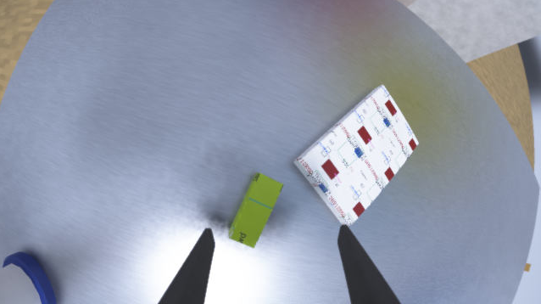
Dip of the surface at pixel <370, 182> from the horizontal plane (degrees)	0
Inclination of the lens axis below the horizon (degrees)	76
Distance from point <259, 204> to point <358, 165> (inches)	4
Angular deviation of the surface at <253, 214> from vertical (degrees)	90
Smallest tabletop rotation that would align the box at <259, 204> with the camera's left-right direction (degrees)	65
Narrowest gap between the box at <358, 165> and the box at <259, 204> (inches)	1
